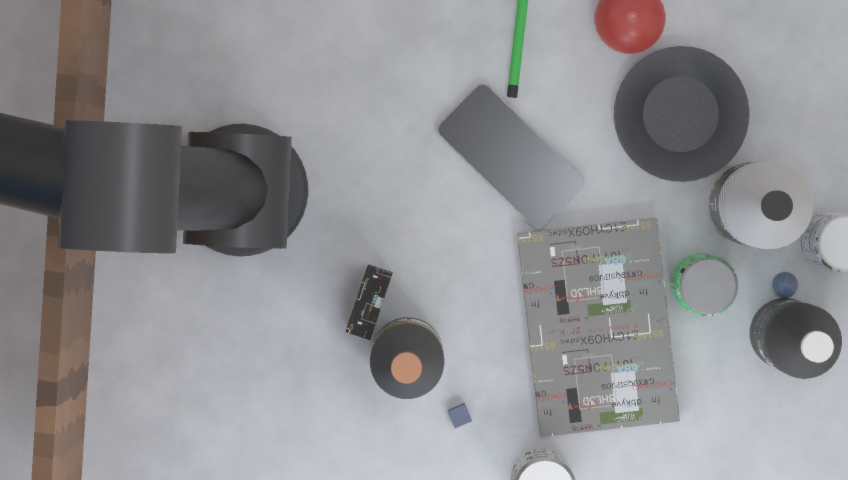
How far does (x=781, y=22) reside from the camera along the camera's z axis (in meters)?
3.553

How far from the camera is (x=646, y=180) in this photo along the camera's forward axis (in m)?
3.556

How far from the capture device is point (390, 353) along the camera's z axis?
3330mm

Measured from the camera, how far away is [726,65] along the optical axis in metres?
3.539

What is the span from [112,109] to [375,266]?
32.8 centimetres

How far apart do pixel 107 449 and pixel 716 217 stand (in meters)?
0.698

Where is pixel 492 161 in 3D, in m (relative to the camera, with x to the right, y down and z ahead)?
(0.073, -0.084, 3.547)

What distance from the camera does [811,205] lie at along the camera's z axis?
331.9cm

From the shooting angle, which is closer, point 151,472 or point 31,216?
point 151,472

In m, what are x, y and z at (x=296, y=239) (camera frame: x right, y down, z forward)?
(-0.137, -0.001, 3.557)

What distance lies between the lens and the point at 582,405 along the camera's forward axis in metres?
3.534

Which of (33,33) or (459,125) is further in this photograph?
(33,33)

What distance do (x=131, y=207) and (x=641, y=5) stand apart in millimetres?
734

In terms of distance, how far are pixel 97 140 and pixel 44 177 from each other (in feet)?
0.239

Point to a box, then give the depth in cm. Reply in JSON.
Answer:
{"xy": [369, 302], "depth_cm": 347.3}

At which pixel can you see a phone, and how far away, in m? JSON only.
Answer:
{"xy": [510, 156], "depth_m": 3.547}

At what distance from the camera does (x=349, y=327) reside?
3474 millimetres

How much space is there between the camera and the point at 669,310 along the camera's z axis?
140.08 inches

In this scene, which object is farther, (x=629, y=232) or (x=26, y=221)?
(x=26, y=221)
